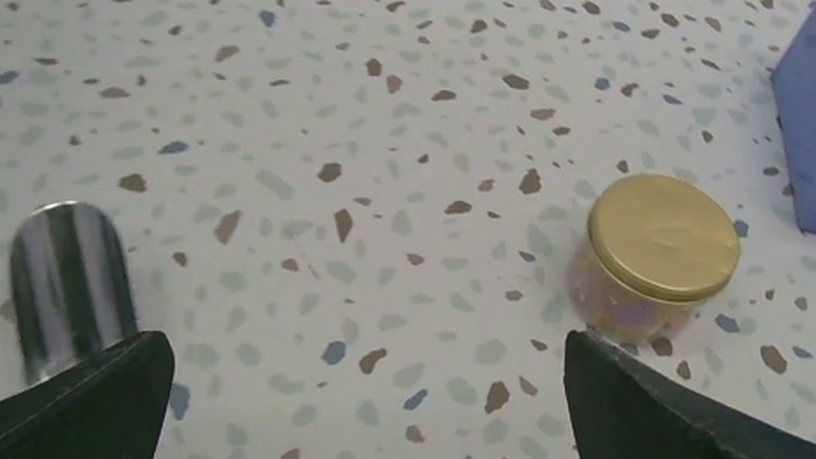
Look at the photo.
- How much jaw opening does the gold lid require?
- about 8.1 cm
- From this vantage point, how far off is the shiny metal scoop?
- about 34.0 cm
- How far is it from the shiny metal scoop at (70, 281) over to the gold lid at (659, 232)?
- about 31.4 cm
